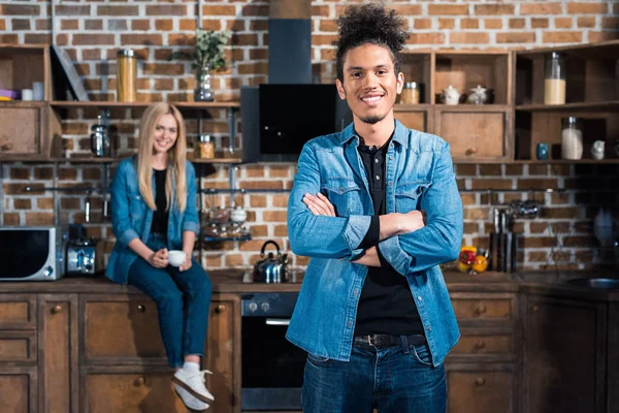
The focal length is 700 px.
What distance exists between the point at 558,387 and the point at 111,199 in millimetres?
2323

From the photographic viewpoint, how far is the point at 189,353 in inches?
124

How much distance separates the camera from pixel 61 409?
3355 mm

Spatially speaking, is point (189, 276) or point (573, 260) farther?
point (573, 260)

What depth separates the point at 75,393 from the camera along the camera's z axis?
132 inches

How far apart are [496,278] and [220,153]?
164 cm

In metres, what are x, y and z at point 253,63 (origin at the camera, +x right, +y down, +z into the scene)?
(-0.31, -0.80, 3.90)

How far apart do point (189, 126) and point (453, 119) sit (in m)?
1.45

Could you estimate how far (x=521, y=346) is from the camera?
339 cm

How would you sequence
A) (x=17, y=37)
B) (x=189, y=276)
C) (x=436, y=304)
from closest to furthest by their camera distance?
(x=436, y=304)
(x=189, y=276)
(x=17, y=37)

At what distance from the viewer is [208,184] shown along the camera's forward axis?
3912mm

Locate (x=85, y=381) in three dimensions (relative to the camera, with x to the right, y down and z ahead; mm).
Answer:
(-1078, 840, 3344)

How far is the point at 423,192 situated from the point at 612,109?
95.8 inches

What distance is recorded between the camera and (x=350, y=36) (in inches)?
64.4

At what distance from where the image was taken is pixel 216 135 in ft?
12.8

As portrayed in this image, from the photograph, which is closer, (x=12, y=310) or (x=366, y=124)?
(x=366, y=124)

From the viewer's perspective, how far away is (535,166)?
396 centimetres

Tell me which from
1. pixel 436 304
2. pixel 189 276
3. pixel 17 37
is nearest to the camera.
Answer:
pixel 436 304

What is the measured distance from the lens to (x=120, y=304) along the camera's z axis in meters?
3.34

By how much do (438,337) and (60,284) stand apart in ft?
7.59

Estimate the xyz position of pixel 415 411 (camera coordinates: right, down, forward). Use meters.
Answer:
(0.23, 0.45, 1.54)

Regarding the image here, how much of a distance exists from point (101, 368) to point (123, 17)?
190 cm

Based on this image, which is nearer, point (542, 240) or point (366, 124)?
point (366, 124)
